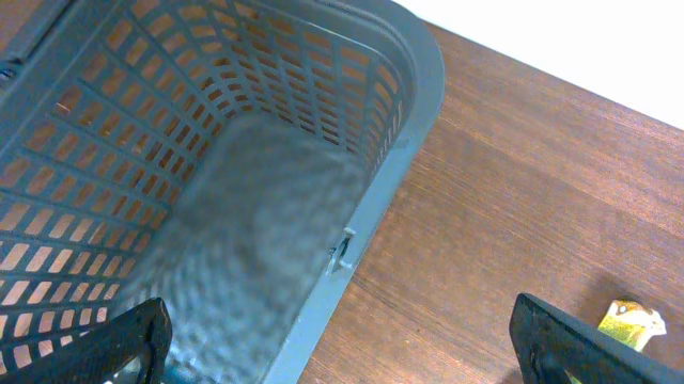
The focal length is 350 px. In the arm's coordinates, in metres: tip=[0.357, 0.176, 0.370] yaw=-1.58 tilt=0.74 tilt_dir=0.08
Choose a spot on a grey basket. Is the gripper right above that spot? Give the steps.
Grey basket: pixel (217, 122)
Spot straight below the gripper: (364, 296)
Error right in the image ≈ -0.200 m
Error up in the image ≈ 0.231 m
Image right, in the arm's axes = (cos(yaw), sin(yaw)) = (cos(-1.58), sin(-1.58)) = (-0.009, -1.000)
Image up, in the arm's axes = (-sin(yaw), cos(yaw)) = (1.000, -0.009)
Move = error right × image right + error up × image up = -0.200 × (-0.009, -1.000) + 0.231 × (1.000, -0.009) = (0.233, 0.198) m
New position = tip + move = (0.357, 0.176) + (0.233, 0.198) = (0.590, 0.374) m
Distance to move = √(0.233² + 0.198²) = 0.306 m
Lined up (within 0.02 m)? 0.306 ≥ 0.02, so no
